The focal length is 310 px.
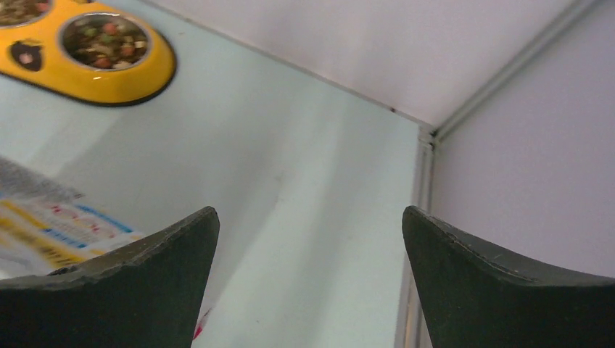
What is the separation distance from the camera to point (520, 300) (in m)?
0.065

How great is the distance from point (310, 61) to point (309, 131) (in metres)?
0.178

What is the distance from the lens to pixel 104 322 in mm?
69

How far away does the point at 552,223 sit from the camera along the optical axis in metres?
0.394

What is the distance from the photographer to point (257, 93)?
0.622 metres

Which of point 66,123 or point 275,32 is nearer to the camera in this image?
point 66,123

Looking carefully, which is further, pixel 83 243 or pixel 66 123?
pixel 66 123

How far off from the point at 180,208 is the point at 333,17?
0.445 m

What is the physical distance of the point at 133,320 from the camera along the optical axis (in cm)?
7.9

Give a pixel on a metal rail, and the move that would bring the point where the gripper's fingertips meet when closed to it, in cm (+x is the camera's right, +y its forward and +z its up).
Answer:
(420, 181), offset (23.2, 50.1, 0.3)

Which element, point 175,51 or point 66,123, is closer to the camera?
point 66,123

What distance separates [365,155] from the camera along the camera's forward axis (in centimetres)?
62.9

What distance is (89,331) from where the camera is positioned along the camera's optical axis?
6.4 cm

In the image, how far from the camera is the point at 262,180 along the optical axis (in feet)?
1.757

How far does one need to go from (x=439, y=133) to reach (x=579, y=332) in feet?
2.434

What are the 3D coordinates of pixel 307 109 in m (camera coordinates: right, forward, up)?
(-0.004, 0.643, 0.134)

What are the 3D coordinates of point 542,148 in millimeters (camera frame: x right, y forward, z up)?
(341, 452, 38)

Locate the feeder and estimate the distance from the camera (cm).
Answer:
(157, 72), 55.0 cm

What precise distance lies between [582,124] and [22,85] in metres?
0.825
